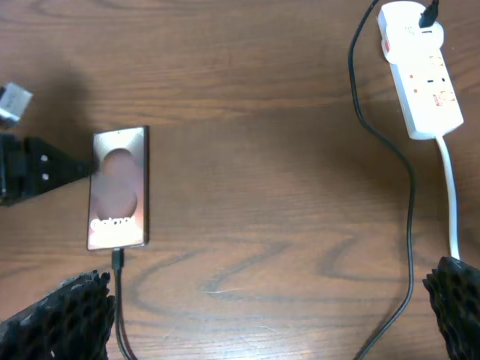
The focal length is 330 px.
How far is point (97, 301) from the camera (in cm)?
8.6
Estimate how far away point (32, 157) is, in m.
0.34
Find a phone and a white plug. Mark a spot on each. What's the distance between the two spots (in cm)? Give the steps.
Phone: pixel (117, 219), depth: about 40.8 cm
White plug: pixel (410, 43), depth: about 40.5 cm
Gap in the image plane: about 43.0 cm
Depth gap = 40.8 - 40.5 = 0.3 cm
Distance = sqrt(gap in the image plane^2 + depth gap^2) = sqrt(43.0^2 + 0.3^2) = 43.0 cm
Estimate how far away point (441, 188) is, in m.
0.40
